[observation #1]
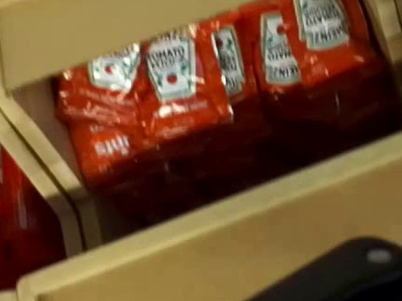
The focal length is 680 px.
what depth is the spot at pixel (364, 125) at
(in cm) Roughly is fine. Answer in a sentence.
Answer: That's 32 cm.
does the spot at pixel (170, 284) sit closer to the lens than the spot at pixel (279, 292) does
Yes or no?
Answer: No.
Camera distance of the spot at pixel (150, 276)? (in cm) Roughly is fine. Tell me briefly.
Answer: 24 cm, roughly.
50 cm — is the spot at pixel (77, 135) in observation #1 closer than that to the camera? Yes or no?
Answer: Yes.
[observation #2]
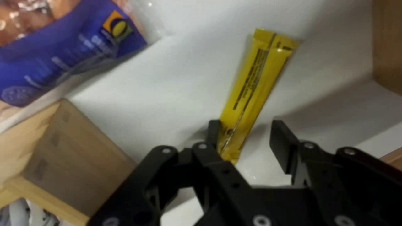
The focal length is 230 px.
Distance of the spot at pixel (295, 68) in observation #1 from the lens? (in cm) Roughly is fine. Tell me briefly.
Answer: Somewhere near 32 cm.
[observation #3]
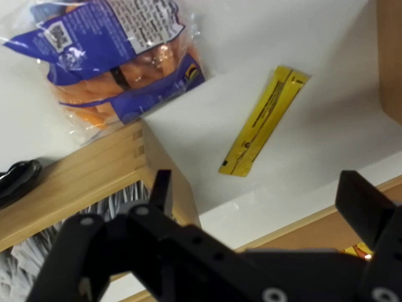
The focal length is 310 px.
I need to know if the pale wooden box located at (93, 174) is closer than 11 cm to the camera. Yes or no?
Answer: No.
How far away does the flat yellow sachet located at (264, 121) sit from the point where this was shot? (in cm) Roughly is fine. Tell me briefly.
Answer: Approximately 26 cm.
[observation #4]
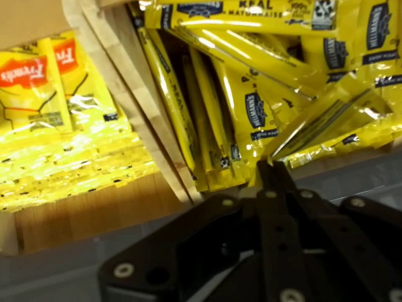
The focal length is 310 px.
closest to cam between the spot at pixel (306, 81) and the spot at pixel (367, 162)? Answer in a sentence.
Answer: The spot at pixel (306, 81) is nearer.
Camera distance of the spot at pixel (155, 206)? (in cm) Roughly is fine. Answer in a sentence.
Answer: It's 26 cm away.
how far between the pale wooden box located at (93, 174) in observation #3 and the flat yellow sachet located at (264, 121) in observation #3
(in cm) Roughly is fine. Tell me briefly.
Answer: Straight line: 14 cm.
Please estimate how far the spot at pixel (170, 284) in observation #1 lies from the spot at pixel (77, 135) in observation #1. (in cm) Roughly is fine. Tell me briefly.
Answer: Around 11 cm, point to point.
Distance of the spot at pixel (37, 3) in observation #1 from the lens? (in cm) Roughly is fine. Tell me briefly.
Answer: About 31 cm.
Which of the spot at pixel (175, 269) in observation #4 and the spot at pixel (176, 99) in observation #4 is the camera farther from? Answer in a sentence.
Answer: The spot at pixel (176, 99) in observation #4 sits farther back.
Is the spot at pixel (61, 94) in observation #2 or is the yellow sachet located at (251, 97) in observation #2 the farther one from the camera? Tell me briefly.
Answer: The yellow sachet located at (251, 97) in observation #2, I'd say.
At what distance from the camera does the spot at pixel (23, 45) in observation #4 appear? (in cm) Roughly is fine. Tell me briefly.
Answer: 14 cm.
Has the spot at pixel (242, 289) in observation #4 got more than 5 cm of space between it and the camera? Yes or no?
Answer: Yes.
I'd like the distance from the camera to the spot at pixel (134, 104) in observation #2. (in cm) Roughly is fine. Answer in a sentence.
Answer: The depth is 14 cm.
